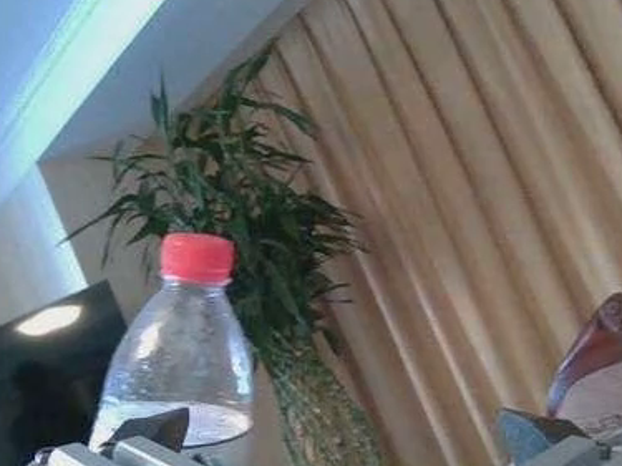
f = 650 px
how far apart pixel (369, 106) and pixel (168, 83)
Give it in centimeters.
=> Approximately 81 centimeters
Is pixel (90, 32) less than 460 centimeters out from the lens? Answer yes or no.
=> Yes
I want to know how far pixel (369, 106) is from the camera. Give it in centimeters.
=> Approximately 260 centimeters
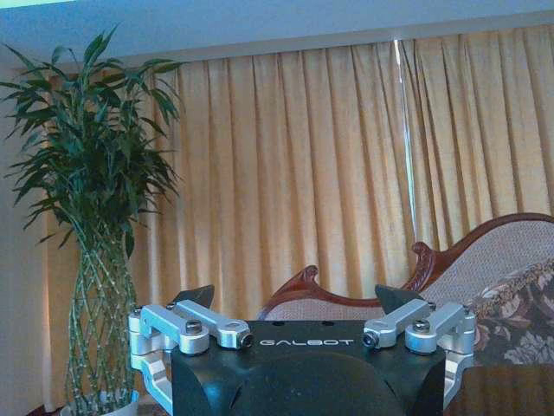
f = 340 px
how far apart pixel (35, 260) and pixel (64, 304)
Give it in centimeters.
=> Approximately 35 centimeters
Is pixel (64, 304) less than 100 centimeters out from the lens? Answer yes or no.
=> No
I want to know how far pixel (473, 111) is from the camera. Give it in centimeters.
=> Approximately 230 centimeters
